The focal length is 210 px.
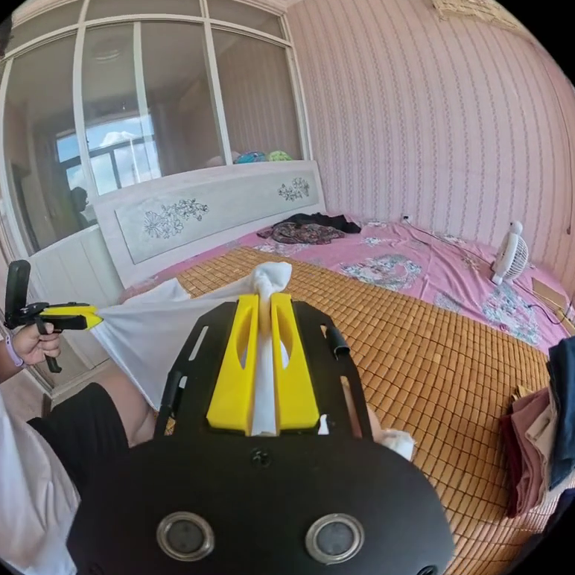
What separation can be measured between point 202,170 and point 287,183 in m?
0.717

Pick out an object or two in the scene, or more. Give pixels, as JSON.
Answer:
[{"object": "small fan", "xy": [511, 253]}]

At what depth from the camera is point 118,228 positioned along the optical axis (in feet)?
2.658

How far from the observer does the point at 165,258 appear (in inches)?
40.20

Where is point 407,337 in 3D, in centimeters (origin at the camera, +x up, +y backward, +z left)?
(-12.8, -50.7, -32.6)

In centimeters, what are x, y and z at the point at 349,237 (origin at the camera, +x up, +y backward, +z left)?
(30.3, -124.8, -38.5)

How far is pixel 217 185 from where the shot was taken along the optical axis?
1.148 metres

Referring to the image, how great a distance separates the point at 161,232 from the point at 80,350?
0.946m

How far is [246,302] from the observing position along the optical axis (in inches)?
4.26

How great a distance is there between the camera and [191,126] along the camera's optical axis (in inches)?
41.95

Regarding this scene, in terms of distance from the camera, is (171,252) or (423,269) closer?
(423,269)

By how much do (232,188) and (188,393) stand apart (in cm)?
138.7

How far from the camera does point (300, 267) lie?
91.4cm

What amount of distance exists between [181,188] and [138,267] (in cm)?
49.9

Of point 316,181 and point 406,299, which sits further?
point 316,181

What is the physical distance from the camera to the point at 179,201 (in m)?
1.010

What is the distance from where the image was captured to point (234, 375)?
0.226 feet

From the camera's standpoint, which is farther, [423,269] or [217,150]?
[217,150]
